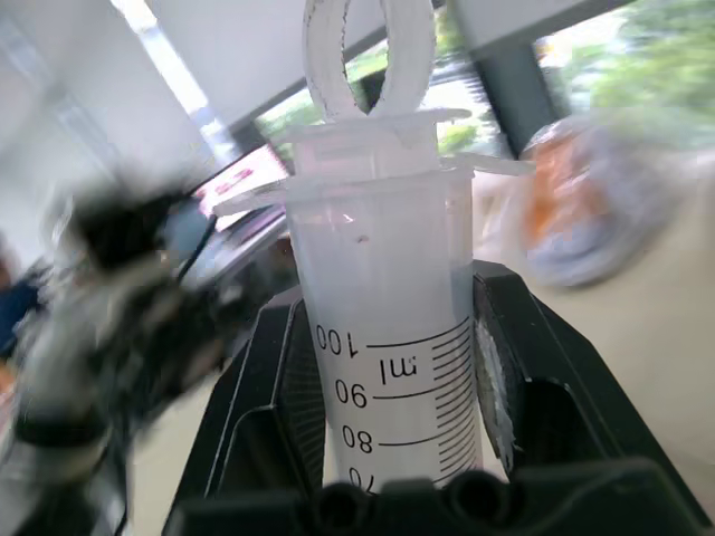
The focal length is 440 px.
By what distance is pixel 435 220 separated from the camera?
74 millimetres

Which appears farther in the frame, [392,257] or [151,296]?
[151,296]

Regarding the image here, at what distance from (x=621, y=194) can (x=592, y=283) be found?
0.097m

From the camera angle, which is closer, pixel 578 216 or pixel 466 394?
pixel 466 394

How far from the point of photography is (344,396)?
0.084 meters

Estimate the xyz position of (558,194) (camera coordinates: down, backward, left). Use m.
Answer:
(-0.068, -0.416, -0.196)

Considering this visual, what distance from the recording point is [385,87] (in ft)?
0.244

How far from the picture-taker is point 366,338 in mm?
77

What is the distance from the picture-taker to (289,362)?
0.071 m

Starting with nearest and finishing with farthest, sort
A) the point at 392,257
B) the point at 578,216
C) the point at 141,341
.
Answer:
1. the point at 392,257
2. the point at 141,341
3. the point at 578,216

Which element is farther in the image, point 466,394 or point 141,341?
point 141,341

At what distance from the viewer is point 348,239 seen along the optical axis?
74 mm

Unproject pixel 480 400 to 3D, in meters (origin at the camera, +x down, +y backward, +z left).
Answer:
(0.027, -0.089, -0.026)

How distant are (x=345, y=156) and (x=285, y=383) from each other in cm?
3.8

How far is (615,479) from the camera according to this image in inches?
2.13

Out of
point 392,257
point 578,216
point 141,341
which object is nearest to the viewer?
point 392,257

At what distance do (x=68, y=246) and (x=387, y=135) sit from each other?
207 millimetres

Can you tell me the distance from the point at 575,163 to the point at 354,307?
16.77 inches

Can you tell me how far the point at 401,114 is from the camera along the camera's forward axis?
73mm

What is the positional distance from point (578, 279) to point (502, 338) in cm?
38.1

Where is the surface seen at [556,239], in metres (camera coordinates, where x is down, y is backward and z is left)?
(-0.026, -0.412, -0.193)

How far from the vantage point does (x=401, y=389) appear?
0.080 meters

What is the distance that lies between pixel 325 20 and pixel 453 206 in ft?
0.122
